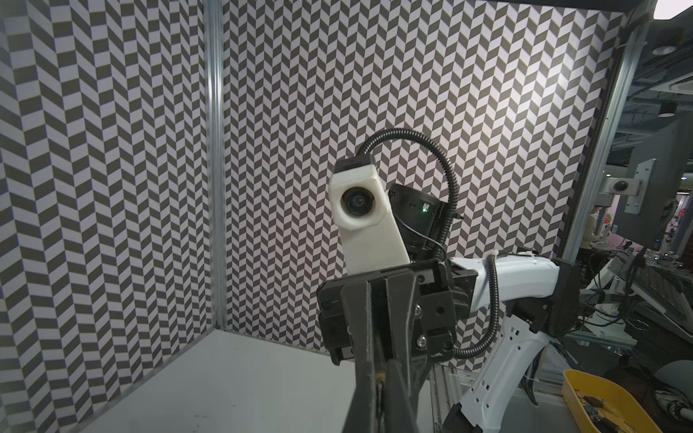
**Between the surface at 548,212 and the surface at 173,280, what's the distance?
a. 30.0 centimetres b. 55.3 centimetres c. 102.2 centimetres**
c

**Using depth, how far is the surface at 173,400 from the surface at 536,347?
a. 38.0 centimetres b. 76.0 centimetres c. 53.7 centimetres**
b

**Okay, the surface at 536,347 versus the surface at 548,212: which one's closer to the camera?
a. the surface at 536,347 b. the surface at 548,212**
a

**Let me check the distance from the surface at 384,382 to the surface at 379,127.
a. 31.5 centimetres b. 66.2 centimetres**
b

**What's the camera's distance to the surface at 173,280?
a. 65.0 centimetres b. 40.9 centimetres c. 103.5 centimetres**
a

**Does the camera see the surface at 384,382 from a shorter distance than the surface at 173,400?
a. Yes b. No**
a

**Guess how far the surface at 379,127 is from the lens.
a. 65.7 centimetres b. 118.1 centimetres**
a

